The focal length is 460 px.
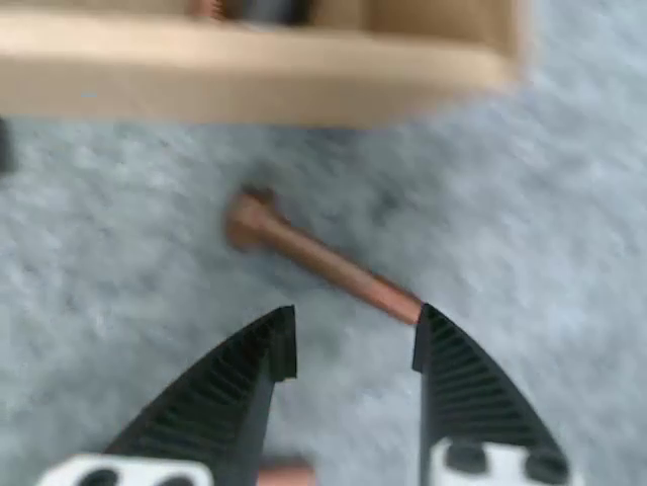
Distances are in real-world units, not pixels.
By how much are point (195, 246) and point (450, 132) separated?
94 mm

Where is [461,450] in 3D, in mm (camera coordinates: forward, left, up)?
(70, -21, -31)

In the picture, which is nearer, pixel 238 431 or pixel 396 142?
pixel 238 431

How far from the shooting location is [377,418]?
0.531ft

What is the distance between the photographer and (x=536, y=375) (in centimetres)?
17.8

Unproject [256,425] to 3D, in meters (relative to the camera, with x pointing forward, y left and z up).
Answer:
(0.098, 0.014, -0.039)

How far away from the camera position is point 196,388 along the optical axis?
0.097 meters

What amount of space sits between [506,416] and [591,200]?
0.132 m

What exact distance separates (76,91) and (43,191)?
0.158 feet

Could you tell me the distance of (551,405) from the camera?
18.2 cm

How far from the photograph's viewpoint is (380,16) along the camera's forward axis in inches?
5.34

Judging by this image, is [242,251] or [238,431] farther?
[242,251]

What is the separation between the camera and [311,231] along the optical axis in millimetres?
148

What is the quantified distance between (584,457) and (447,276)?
0.104 metres

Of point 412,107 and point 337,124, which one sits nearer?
point 412,107

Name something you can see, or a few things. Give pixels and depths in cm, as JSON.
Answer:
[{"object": "copper bolt", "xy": [318, 258], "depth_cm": 13.9}, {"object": "cardboard box", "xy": [254, 85], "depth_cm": 8.6}]

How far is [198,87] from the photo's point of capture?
8.7 centimetres

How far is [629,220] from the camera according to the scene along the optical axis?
0.598 feet
